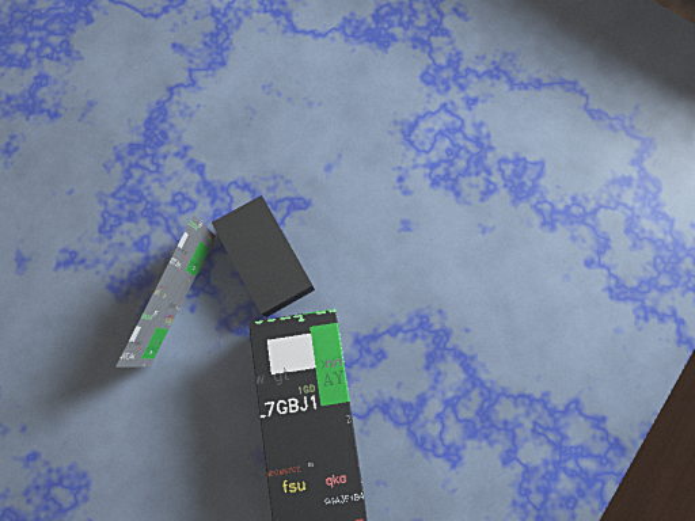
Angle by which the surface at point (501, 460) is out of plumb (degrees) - 90 degrees
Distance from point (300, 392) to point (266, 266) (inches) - 4 in
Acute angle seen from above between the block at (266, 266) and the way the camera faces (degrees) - 29 degrees
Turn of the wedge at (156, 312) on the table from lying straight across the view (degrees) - 66 degrees
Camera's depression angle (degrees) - 79 degrees
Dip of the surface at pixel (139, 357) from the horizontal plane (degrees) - 90 degrees
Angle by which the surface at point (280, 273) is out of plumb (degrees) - 90 degrees
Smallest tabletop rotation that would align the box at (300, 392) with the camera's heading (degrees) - 8 degrees
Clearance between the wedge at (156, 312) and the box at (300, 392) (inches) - 3 in
